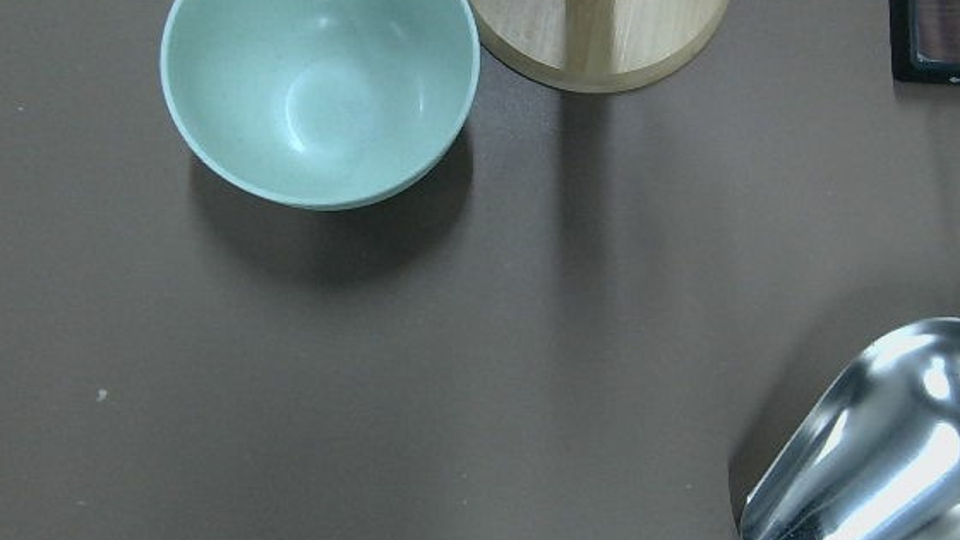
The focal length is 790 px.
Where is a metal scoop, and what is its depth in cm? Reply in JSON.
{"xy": [930, 446], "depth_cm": 36.3}
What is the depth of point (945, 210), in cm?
40.6
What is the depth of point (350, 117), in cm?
38.4
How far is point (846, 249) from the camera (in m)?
0.399
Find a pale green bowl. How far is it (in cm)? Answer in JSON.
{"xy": [319, 40], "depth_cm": 38.4}
